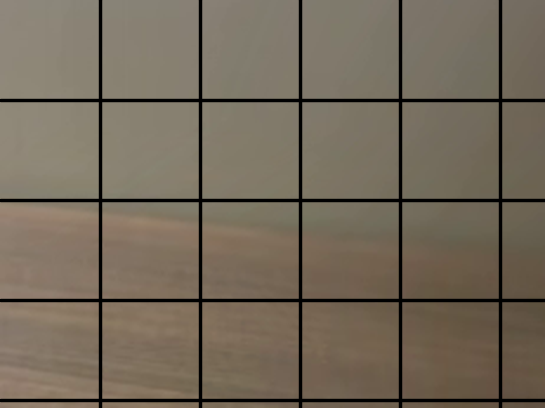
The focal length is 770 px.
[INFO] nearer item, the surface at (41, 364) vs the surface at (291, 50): The surface at (41, 364)
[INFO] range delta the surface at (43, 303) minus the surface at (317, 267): -91 millimeters
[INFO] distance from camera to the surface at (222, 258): 579 millimeters
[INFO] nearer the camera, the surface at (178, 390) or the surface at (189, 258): The surface at (178, 390)
